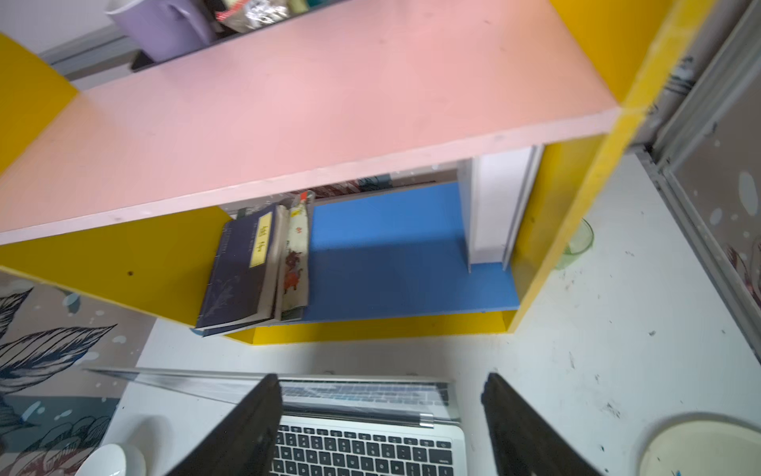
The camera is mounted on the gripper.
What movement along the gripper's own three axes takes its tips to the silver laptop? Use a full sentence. To touch the silver laptop, the robot must shift its gripper 31 mm to the left, 255 mm down and 134 mm forward.
